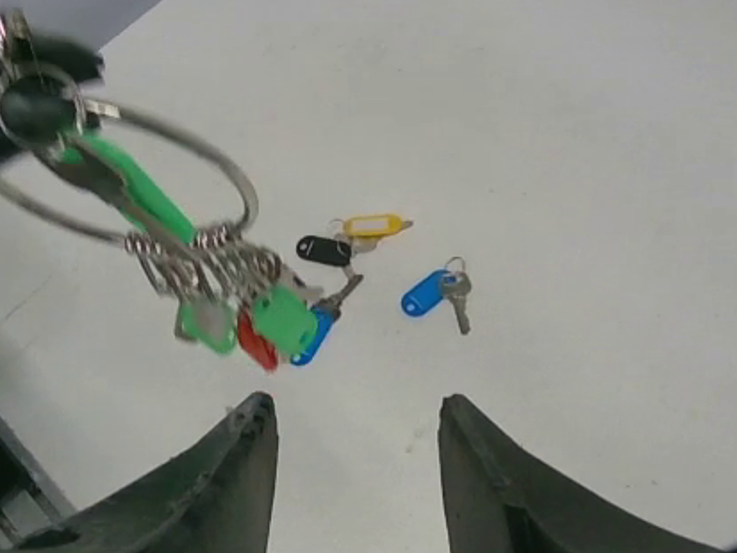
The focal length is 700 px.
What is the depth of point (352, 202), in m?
0.59
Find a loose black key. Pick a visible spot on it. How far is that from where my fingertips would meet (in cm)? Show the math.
Where the fingertips would meet: pixel (358, 408), depth ≈ 14.9 cm
Loose black key: pixel (322, 248), depth ≈ 56.4 cm
Ahead = object depth - fingertip depth = 56.4 - 14.9 = 41.5 cm
Right of the fingertips ≈ -3.3 cm
Down from the fingertips ≈ -8.0 cm
Distance = √(ahead² + right² + down²) = √(41.5² + (-3.3)² + (-8.0)²) = 42.4 cm
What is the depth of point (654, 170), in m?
0.55
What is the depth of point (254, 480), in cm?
11.6
